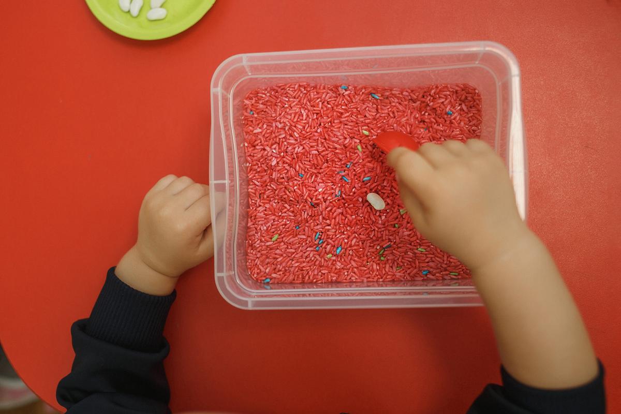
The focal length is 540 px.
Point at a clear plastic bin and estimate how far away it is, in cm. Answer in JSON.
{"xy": [351, 71], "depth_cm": 50.3}
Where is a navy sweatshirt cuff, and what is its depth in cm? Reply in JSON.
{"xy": [129, 316], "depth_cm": 50.5}
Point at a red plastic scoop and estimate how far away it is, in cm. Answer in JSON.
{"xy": [395, 141], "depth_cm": 47.0}
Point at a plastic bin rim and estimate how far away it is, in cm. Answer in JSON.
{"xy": [422, 47], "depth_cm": 47.2}
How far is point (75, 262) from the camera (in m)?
0.553
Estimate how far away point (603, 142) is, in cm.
50.2
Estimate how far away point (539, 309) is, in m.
0.407
